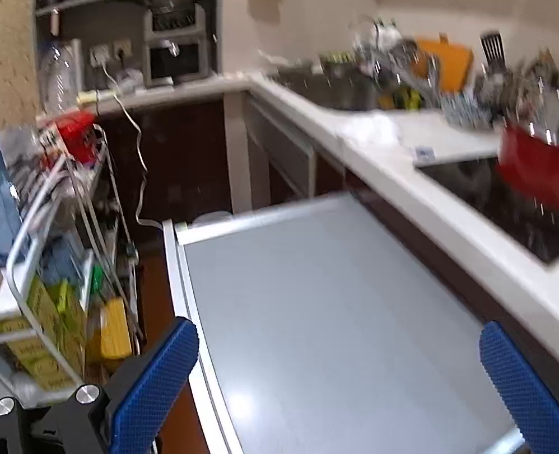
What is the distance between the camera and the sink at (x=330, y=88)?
125.1 centimetres.
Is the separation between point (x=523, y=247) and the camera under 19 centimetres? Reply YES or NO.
NO.
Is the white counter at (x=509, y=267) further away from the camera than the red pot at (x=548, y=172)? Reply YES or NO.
NO.
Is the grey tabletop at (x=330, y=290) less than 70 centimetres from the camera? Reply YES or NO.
YES.
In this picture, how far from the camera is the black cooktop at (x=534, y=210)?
41.6 centimetres.
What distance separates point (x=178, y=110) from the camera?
131.9 centimetres.
